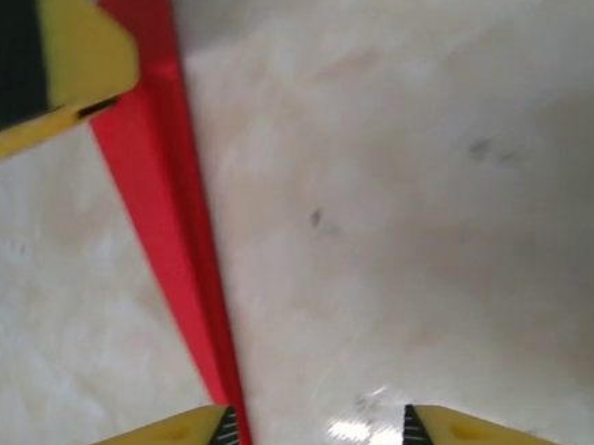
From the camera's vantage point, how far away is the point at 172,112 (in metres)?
0.196

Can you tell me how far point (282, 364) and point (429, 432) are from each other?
0.096 m

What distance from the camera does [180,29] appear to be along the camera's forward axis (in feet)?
0.649

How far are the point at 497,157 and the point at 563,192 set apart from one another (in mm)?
17

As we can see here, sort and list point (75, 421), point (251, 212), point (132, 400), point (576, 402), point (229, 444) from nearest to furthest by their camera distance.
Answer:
point (229, 444), point (576, 402), point (251, 212), point (132, 400), point (75, 421)

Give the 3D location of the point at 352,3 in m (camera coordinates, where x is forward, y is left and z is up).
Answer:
(0.154, -0.016, 0.063)

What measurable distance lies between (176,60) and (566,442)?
0.555ft

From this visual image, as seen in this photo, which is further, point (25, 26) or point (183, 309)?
point (183, 309)

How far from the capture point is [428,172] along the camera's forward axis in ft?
0.459

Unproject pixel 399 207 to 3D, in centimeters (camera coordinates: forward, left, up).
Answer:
(14.5, -2.8, 0.4)

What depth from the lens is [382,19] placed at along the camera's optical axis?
0.148m

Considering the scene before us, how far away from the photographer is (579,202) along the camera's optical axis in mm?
118

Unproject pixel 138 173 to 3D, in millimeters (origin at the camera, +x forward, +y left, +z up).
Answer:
(210, 61, 19)

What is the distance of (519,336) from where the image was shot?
126 millimetres

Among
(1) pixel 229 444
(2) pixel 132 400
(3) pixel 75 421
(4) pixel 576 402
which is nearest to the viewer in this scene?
(1) pixel 229 444

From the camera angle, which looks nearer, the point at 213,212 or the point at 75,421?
the point at 213,212

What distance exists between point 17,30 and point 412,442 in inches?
4.95

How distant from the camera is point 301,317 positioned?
16.5 centimetres

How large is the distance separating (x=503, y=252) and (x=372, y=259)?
0.120ft

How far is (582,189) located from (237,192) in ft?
0.345

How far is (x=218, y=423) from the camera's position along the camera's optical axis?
3.36 inches

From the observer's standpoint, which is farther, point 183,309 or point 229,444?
point 183,309

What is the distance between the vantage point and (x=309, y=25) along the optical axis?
0.163 meters
